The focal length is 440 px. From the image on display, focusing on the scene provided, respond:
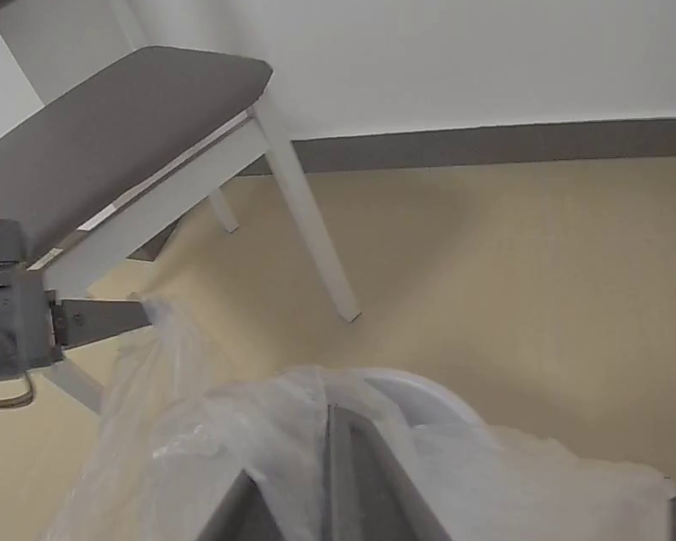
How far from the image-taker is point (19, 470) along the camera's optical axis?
665mm

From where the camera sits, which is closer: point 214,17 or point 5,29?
point 5,29

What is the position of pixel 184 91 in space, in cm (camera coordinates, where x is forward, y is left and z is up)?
(39.9, 15.5, 17.6)

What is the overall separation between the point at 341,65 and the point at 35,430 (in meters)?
0.90

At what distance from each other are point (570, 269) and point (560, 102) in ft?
0.98

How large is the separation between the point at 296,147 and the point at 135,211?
0.60 meters

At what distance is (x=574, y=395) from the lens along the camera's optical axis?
54.0 centimetres

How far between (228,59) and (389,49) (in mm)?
387

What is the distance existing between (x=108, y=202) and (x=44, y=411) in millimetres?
641

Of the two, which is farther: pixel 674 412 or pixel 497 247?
pixel 497 247

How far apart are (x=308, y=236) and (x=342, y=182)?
397 millimetres

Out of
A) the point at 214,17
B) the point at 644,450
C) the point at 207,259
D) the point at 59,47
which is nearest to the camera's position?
the point at 644,450

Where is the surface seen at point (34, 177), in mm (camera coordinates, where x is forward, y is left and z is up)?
(368, 299, 81)

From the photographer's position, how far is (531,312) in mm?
634

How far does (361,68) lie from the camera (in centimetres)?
75.1

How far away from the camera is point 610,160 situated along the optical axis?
2.499 feet

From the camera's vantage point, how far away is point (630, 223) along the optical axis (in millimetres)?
666

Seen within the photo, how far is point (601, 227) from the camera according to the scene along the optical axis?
2.235ft

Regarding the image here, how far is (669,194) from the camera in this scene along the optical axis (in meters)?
0.67

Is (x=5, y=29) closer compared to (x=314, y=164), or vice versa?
(x=5, y=29)

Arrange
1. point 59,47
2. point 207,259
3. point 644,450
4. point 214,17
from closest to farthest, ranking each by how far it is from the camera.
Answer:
1. point 644,450
2. point 59,47
3. point 214,17
4. point 207,259

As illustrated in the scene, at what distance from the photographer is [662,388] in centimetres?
50.4

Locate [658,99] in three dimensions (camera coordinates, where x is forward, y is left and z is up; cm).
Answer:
(63.8, -57.4, 27.5)
